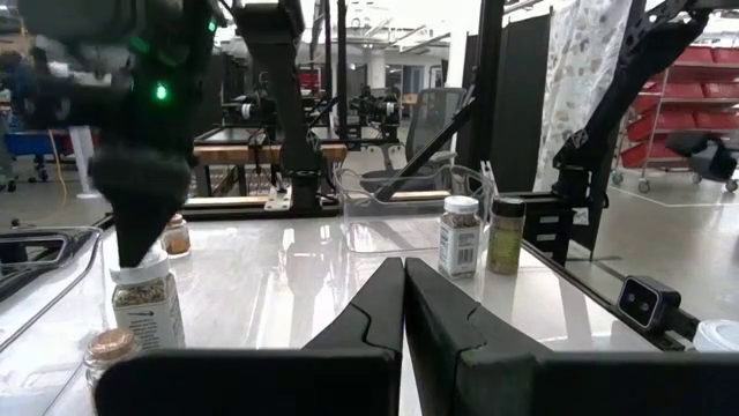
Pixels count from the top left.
After a horizontal flip of this frame, like a selfie preview, where would the lid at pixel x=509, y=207 appear: right or left?
[1] right [2] left
2
Once the photo is flipped left to right, which side of the frame holds the lid, right or left?
[1] right [2] left
2
